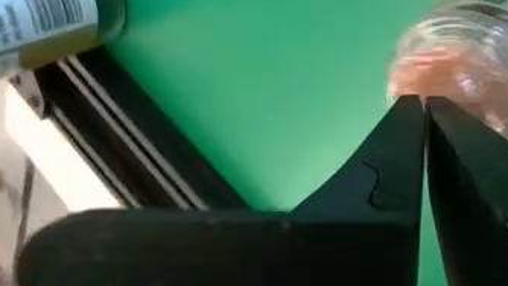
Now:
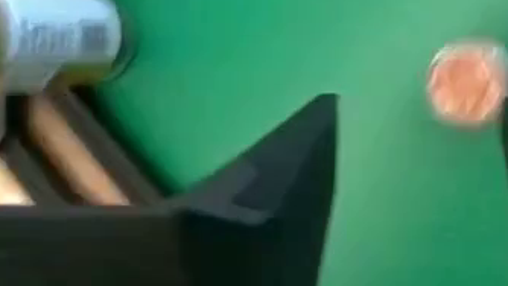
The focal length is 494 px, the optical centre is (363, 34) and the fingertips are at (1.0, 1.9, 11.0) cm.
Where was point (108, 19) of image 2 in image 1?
out of view
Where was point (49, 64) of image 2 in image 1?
[0, 56]
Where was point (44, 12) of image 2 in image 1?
out of view
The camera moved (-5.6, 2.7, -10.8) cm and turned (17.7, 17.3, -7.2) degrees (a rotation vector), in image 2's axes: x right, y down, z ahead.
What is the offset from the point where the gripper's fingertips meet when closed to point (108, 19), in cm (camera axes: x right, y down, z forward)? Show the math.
In image 1: out of view, so can't triangulate
Depth ≈ 29.7 cm
Right of the camera ≈ -15.5 cm
Down from the camera ≈ -0.9 cm
Offset = (right, down, depth) − fingertips = (-15.5, -0.9, 29.7) − (1.0, 1.9, 11.0) = (-16.5, -2.8, 18.7) cm
Between the fingers? no
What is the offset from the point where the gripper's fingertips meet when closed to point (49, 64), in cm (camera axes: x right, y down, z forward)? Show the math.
In image 1: (0, 56)
Lens distortion: small
With the camera's turn undone = (0, 56) rotated by (-17.7, -17.3, 7.2) degrees = (-357, 176)
Disparity in x = -357 − 49 = -406 px
Pixels from centre = -357 − 363 = -720 px
Depth = (focal length × move right − pixels from centre × move ahead) ÷ disparity = (494 × (-5.6) − (-720) × (-10.8)) ÷ (-406) = (-2766.4 − 7776) ÷ (-406) = -10542.4 ÷ (-406) = 26.0 cm
Right of the camera ≈ -16.7 cm
Down from the camera ≈ 1.6 cm
Offset = (right, down, depth) − fingertips = (-16.7, 1.6, 26.0) − (1.0, 1.9, 11.0) = (-17.7, -0.3, 15.0) cm
Between the fingers? no
